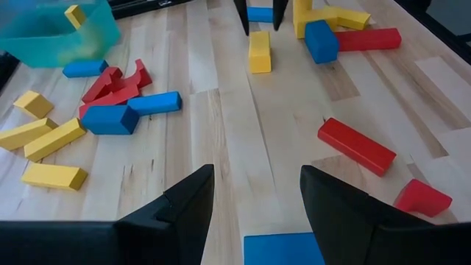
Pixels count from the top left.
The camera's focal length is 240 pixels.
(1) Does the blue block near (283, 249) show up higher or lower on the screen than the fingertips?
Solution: lower
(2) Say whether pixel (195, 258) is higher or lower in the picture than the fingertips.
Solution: lower
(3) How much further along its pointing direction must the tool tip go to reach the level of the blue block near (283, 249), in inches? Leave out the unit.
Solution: 2.3
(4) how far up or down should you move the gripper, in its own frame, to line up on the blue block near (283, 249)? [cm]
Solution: 10.4 down
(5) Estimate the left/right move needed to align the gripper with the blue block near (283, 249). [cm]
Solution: 2.9 to the right
